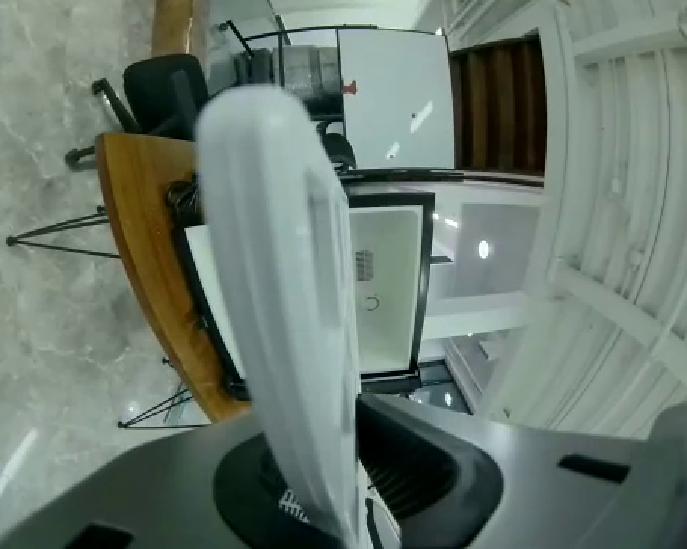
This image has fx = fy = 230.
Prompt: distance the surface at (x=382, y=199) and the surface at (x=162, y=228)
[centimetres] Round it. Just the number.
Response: 39

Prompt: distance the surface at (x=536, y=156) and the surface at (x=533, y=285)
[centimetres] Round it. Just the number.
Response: 104

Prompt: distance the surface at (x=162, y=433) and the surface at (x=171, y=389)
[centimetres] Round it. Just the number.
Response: 25

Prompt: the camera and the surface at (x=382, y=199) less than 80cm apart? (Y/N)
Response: Y

